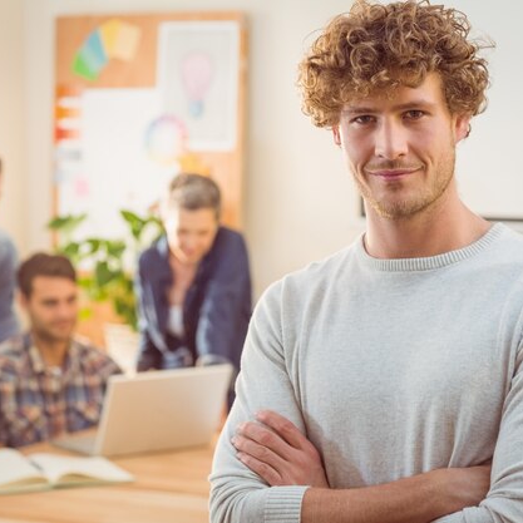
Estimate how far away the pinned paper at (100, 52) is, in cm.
483.2
